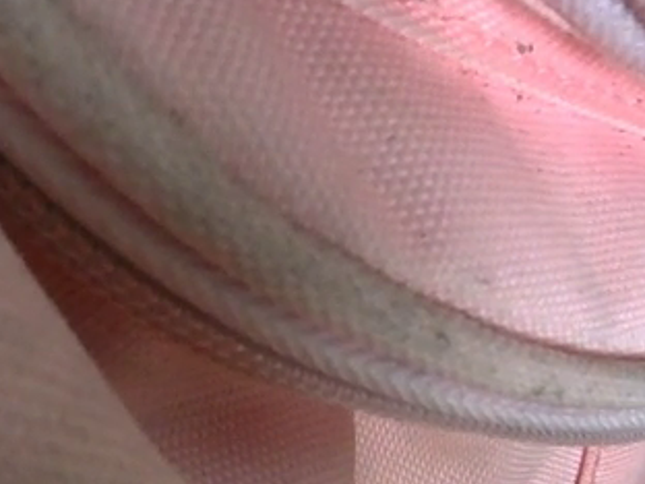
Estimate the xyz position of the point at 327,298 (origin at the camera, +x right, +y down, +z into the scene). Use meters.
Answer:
(0.000, 0.006, 0.080)

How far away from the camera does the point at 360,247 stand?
0.273 feet

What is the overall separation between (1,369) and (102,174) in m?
0.022

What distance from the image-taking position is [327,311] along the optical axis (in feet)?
0.263

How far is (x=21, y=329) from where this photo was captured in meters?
0.057

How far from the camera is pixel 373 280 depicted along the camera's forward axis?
0.275 ft

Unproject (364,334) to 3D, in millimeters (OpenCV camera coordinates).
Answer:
(4, 9, 83)

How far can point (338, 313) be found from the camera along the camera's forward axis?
8.1cm

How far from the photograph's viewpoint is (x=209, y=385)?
0.078 metres

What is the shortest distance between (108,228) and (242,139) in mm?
15

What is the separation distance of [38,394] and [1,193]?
22mm

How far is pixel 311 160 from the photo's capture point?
0.266 ft

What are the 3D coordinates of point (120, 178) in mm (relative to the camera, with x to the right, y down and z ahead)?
(-18, -5, 71)

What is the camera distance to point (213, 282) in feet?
0.249

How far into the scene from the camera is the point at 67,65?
67 millimetres
